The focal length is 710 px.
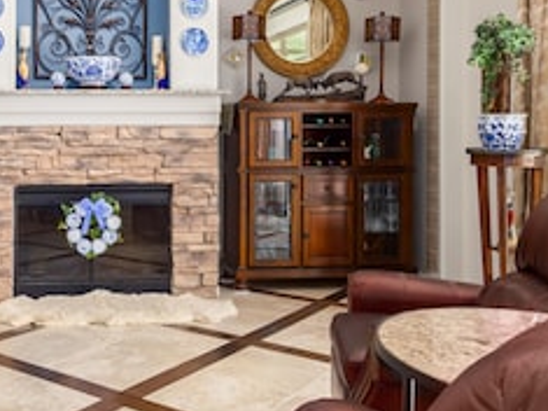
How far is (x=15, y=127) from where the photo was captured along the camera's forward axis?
4293mm

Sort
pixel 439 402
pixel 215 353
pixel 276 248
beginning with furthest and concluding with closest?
pixel 276 248 → pixel 215 353 → pixel 439 402

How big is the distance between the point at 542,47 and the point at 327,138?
5.11ft

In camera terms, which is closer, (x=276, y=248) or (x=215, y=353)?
(x=215, y=353)

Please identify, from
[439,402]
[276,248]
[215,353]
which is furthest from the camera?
[276,248]

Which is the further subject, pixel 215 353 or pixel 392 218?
pixel 392 218

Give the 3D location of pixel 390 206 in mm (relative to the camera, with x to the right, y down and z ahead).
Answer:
(785, -11, 5387)

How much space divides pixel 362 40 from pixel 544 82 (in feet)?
6.05

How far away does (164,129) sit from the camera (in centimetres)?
461

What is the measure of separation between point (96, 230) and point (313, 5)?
2472 millimetres

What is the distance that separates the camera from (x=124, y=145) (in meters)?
4.53

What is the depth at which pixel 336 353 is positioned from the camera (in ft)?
8.07

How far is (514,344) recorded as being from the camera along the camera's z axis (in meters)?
0.61

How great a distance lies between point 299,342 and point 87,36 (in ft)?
8.06

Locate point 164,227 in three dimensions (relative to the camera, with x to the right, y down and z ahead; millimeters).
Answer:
(-752, 144, 4730)

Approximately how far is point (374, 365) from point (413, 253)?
3327 millimetres

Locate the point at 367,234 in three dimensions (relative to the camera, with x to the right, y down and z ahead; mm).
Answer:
(616, 190, 5331)

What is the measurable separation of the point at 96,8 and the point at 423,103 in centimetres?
247

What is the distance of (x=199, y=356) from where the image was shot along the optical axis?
357cm

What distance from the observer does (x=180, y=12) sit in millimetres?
4625

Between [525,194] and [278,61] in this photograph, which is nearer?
[525,194]

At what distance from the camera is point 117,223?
460 cm

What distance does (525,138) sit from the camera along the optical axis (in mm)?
4286
